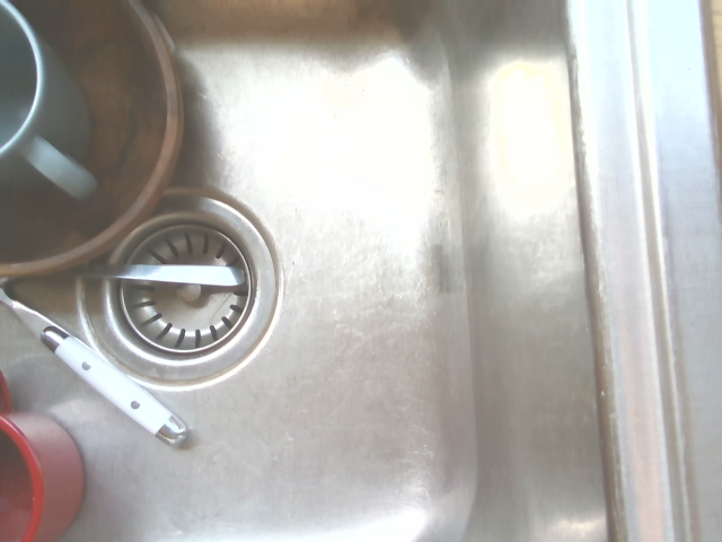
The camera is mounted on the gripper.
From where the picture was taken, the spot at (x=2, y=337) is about 32.1 cm away.
